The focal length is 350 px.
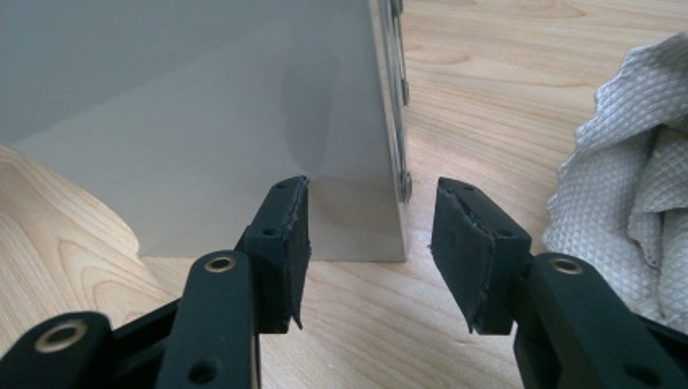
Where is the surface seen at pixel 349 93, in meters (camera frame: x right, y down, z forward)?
(0.001, -0.023, 0.081)

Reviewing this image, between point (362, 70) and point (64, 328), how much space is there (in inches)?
2.82

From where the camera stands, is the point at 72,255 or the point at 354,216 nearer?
the point at 354,216

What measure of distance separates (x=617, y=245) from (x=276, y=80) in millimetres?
138

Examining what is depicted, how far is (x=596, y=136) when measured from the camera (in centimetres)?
11.9

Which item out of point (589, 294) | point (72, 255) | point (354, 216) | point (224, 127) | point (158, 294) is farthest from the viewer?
point (72, 255)

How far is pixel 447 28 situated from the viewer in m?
0.24

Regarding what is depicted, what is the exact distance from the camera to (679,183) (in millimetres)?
123

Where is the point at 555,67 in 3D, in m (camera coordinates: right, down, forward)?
(0.119, -0.071, 0.196)

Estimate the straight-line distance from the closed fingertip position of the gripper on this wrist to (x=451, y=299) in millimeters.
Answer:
55

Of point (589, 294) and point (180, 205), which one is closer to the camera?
point (589, 294)

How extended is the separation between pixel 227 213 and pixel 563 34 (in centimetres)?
21.7

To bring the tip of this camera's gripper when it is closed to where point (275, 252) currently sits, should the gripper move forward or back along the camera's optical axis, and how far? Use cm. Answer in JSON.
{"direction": "back", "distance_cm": 3.9}

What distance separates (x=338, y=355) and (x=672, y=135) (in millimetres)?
156

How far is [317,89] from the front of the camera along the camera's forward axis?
0.266 feet

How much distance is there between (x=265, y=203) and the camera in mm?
87

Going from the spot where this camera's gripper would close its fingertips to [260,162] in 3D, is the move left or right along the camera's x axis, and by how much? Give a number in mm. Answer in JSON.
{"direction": "left", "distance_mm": 33}

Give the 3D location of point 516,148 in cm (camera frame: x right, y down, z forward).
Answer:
(8.5, -2.2, 17.2)

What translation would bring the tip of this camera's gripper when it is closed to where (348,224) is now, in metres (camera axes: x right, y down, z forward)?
(-0.007, 0.004, 0.014)

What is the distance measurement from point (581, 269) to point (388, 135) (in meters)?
0.05

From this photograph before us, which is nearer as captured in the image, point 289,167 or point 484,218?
point 484,218

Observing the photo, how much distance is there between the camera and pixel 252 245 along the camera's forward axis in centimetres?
7.3

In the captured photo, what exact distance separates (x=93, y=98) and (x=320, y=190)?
65mm

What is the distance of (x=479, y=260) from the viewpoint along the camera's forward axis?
76 millimetres

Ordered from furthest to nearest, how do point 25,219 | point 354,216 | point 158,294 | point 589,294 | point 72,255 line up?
1. point 25,219
2. point 72,255
3. point 158,294
4. point 354,216
5. point 589,294

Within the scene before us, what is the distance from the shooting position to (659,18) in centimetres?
20.1

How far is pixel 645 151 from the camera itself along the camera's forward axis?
147 mm
